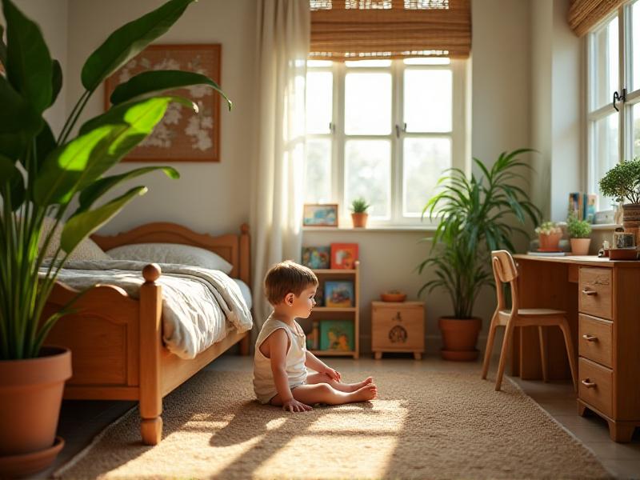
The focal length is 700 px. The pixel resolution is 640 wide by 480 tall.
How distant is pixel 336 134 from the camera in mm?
5047

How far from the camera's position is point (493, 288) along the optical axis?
15.6 feet

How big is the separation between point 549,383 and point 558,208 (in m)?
1.15

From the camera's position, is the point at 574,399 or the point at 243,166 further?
the point at 243,166

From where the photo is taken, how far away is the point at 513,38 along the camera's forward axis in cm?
478

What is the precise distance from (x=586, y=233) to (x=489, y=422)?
4.71 feet

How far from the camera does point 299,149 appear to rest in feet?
15.6

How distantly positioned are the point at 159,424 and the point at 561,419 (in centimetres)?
161

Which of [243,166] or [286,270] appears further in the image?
[243,166]

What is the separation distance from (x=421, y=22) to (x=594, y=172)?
62.2 inches

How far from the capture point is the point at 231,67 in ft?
16.1

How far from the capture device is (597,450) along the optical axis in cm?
239

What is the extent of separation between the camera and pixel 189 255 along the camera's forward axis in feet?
14.1

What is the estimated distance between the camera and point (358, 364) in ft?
14.1

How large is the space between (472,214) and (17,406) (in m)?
3.11

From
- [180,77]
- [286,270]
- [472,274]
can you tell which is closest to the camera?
[180,77]

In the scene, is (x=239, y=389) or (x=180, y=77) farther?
(x=239, y=389)

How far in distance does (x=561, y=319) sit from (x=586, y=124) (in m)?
1.51

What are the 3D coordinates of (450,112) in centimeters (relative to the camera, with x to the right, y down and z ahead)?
(94, -92, 502)

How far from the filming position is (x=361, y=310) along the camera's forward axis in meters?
4.87

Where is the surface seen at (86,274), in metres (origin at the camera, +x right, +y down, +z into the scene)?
(-0.98, 0.14, 2.93)

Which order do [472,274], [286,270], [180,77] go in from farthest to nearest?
1. [472,274]
2. [286,270]
3. [180,77]

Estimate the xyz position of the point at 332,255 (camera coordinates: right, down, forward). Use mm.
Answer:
(85, 107, 4773)
